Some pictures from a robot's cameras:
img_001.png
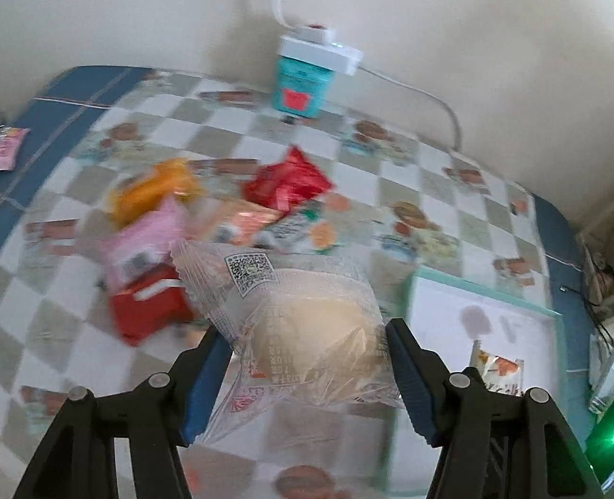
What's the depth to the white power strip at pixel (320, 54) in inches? 13.4 inches
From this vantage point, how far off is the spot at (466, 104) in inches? 15.9 inches
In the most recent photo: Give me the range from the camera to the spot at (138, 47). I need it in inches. 15.9 inches
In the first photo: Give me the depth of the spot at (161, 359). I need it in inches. 8.8 inches
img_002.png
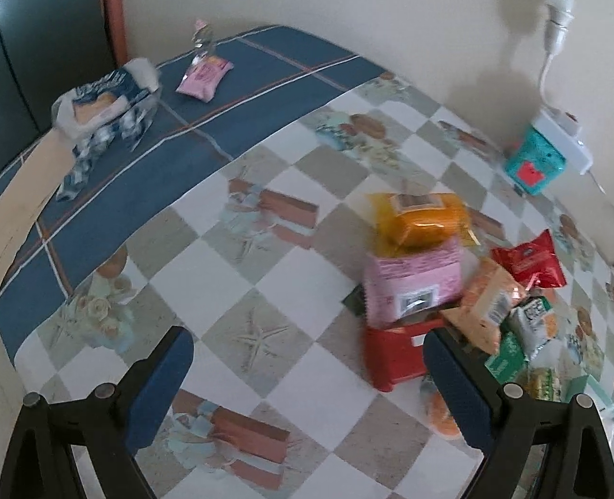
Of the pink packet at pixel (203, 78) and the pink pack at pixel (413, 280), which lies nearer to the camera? the pink pack
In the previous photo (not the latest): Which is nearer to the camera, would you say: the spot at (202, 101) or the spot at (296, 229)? the spot at (296, 229)
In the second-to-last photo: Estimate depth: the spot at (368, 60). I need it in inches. 15.2 inches
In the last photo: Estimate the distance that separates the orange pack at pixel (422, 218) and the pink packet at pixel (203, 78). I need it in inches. 12.3 inches
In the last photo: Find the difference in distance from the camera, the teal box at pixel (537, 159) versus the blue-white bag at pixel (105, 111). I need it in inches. 2.2 inches
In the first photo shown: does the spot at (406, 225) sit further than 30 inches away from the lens no
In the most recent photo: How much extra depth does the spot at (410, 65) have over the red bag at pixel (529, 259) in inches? 6.8 inches
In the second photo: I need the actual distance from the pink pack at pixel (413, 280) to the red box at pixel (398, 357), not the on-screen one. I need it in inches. 2.3 inches
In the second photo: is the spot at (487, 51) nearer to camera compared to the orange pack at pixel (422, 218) no
